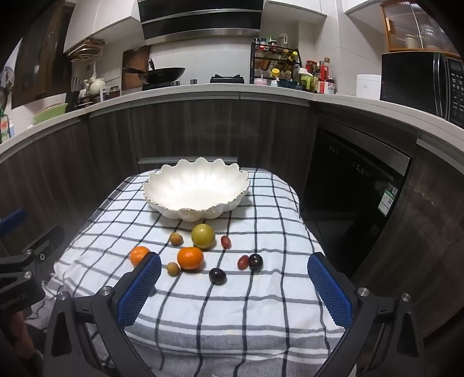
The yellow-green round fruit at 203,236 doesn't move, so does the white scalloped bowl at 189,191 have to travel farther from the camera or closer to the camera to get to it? Closer.
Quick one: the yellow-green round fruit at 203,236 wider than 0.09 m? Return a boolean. False
